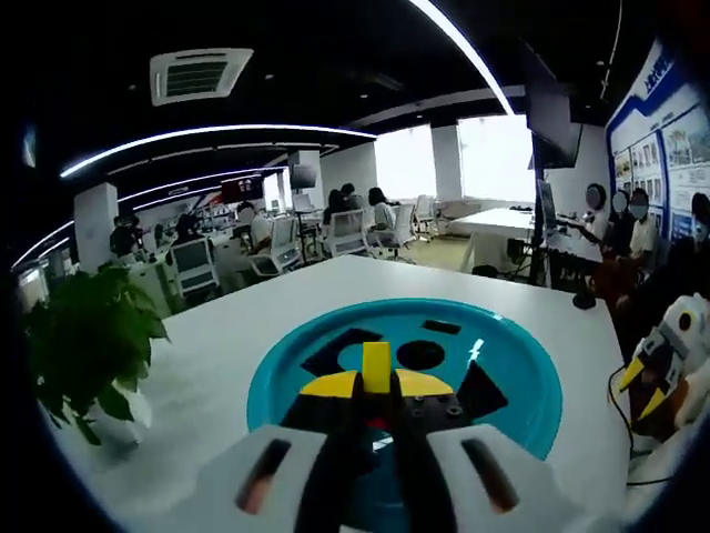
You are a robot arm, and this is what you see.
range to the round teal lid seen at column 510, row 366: 0.124 metres.
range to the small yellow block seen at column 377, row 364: 0.117 metres.
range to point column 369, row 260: 1.076 metres.
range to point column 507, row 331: 0.150 metres.
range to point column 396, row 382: 0.104 metres.
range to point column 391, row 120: 4.469 metres.
